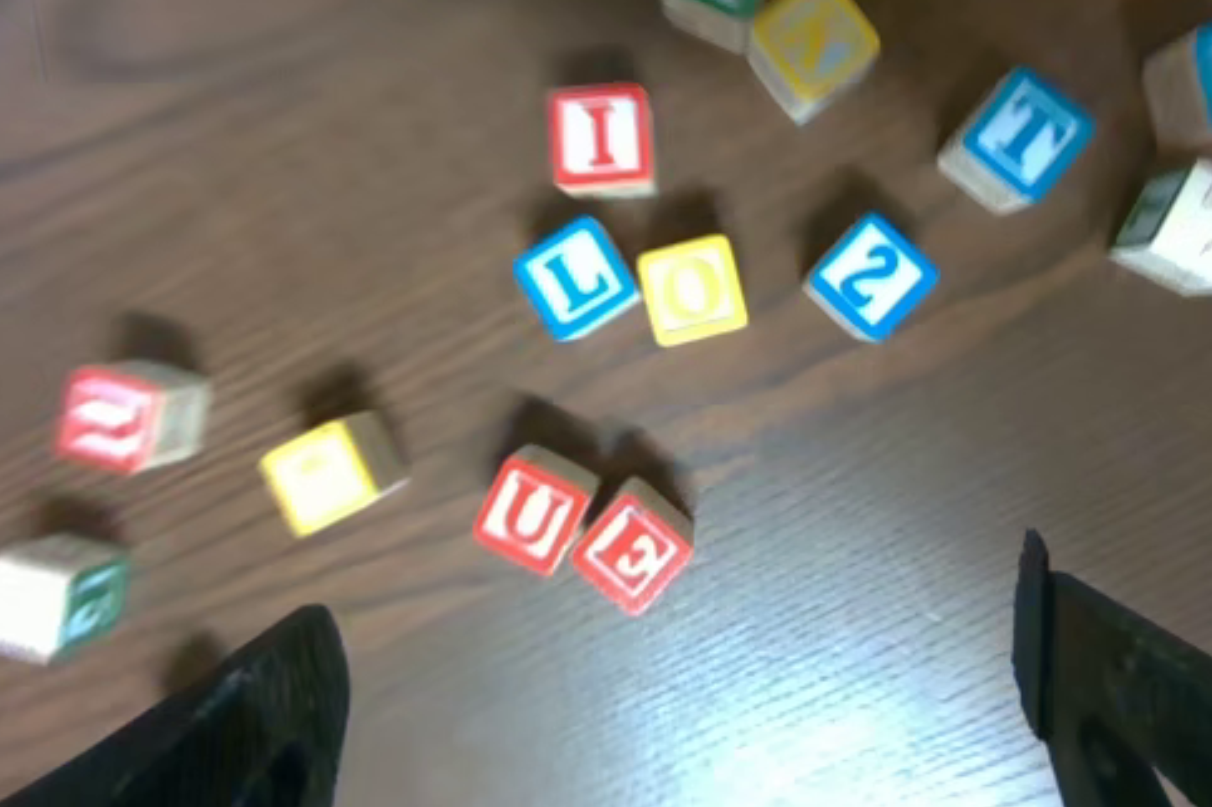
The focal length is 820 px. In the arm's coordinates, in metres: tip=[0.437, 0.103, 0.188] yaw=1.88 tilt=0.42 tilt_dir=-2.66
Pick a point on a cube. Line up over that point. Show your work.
Cube: pixel (1190, 240)
Going straight down, the gripper lands at: (711, 461)
Error right in the image: about 0.145 m
Error up in the image: about 0.073 m
Image right, in the arm's axes = (cos(yaw), sin(yaw)) = (cos(1.88), sin(1.88)) = (-0.304, 0.953)
Image up, in the arm's axes = (-sin(yaw), cos(yaw)) = (-0.953, -0.304)
Move = error right * image right + error up * image up = 0.145 * (-0.304, 0.953) + 0.073 * (-0.953, -0.304) = (-0.114, 0.116) m
Goal = tip + move = (0.437, 0.103) + (-0.114, 0.116) = (0.323, 0.219) m
Distance to move = sqrt((-0.114)^2 + 0.116^2) = 0.163 m
Lined up before moving (within 0.02 m)? 0.163 >= 0.02, so no
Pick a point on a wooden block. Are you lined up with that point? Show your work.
Wooden block: pixel (51, 587)
Going straight down, the gripper lands at: (711, 461)
Error right in the image: about -0.225 m
Error up in the image: about -0.043 m
Image right, in the arm's axes = (cos(yaw), sin(yaw)) = (cos(1.88), sin(1.88)) = (-0.304, 0.953)
Image up, in the arm's axes = (-sin(yaw), cos(yaw)) = (-0.953, -0.304)
Move = error right * image right + error up * image up = -0.225 * (-0.304, 0.953) + (-0.043) * (-0.953, -0.304) = (0.109, -0.201) m
Goal = tip + move = (0.437, 0.103) + (0.109, -0.201) = (0.546, -0.098) m
Distance to move = sqrt(0.109^2 + (-0.201)^2) = 0.229 m
Lined up (within 0.02 m)? 0.229 >= 0.02, so no
